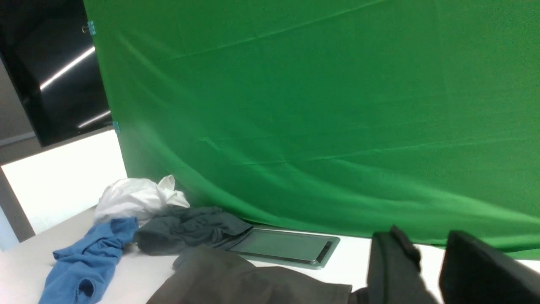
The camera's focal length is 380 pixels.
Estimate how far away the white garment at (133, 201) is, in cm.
90.4
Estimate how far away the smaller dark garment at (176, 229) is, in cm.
83.8
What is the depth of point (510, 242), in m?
0.652
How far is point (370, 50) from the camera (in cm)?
66.3
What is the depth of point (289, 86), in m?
0.759
